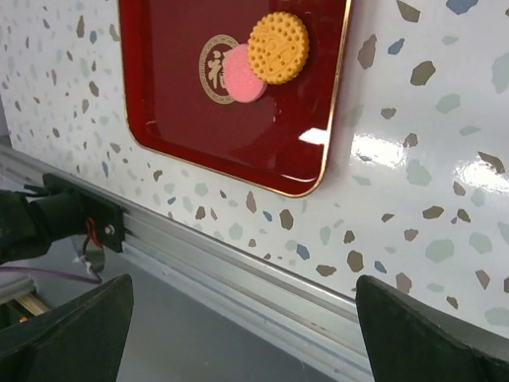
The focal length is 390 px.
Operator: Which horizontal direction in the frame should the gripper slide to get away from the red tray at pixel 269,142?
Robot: Left
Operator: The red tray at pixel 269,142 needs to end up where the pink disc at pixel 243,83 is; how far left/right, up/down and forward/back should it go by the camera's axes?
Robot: Left: 2.2 centimetres, up: 4.5 centimetres and back: 1.3 centimetres
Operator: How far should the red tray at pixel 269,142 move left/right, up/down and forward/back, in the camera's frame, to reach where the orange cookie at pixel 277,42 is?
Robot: Right: 0.3 centimetres, up: 6.0 centimetres and back: 5.1 centimetres
